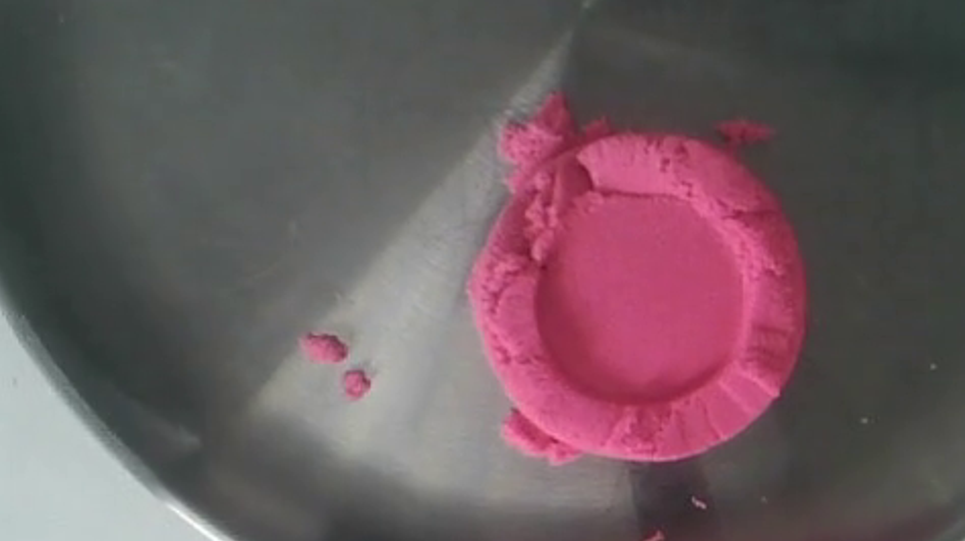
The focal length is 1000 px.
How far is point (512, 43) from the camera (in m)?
0.206
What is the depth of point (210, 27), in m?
0.209
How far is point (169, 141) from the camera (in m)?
0.213
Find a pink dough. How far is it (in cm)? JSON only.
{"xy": [640, 277], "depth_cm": 18.8}
